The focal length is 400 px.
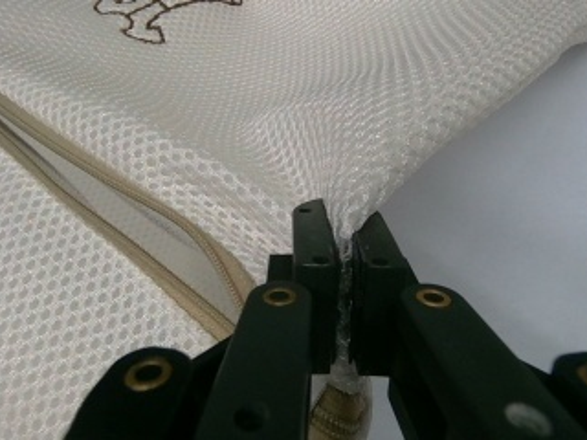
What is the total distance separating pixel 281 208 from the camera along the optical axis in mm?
112

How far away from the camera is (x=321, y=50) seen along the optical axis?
20.2cm

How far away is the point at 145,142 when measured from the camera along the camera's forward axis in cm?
13.6

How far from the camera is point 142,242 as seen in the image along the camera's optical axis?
13.7cm

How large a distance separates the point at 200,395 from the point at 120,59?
191 mm

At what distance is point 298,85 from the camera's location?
19.1cm

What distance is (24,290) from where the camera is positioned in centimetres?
13.2

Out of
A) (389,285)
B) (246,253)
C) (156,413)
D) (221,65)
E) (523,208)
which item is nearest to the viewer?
(156,413)

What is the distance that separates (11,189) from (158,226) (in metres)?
0.07

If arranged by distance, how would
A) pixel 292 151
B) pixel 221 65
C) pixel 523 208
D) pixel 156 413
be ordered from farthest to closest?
1. pixel 221 65
2. pixel 523 208
3. pixel 292 151
4. pixel 156 413

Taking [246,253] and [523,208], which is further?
[523,208]

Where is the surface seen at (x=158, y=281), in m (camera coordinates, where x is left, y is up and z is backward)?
(0.041, -0.019, -0.120)

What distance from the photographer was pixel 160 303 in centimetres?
11.6

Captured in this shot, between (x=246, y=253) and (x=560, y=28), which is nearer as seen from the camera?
(x=246, y=253)

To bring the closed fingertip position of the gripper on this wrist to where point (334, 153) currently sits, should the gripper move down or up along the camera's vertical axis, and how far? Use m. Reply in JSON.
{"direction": "up", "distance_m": 0.027}

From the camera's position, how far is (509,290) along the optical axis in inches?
6.03

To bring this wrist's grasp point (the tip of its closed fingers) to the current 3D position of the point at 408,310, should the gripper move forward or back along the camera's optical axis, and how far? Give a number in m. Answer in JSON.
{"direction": "back", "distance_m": 0.045}

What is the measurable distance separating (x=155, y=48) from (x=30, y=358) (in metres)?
0.16

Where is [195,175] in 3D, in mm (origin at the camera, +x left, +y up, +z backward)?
(31, 14, -125)

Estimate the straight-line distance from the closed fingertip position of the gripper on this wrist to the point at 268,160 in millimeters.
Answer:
48

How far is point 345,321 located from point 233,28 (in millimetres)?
191

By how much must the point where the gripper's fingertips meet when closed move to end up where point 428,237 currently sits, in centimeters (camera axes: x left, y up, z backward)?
(-4.7, -0.1, -5.6)

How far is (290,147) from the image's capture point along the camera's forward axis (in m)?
0.14

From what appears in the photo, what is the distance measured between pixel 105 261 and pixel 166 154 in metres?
0.04

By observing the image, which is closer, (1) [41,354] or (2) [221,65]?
(1) [41,354]

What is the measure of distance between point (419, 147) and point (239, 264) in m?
0.06

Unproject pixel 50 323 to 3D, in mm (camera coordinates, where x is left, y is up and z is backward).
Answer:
(74, -32, -122)
